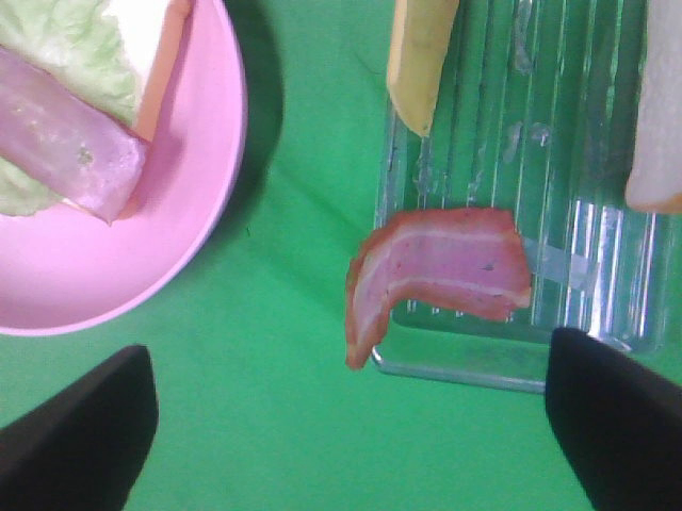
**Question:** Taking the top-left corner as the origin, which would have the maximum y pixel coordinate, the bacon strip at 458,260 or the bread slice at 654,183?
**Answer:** the bacon strip

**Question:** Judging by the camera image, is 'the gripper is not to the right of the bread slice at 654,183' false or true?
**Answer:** true

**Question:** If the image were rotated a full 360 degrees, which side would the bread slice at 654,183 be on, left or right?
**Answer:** right

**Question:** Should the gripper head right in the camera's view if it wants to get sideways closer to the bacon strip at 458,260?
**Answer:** yes

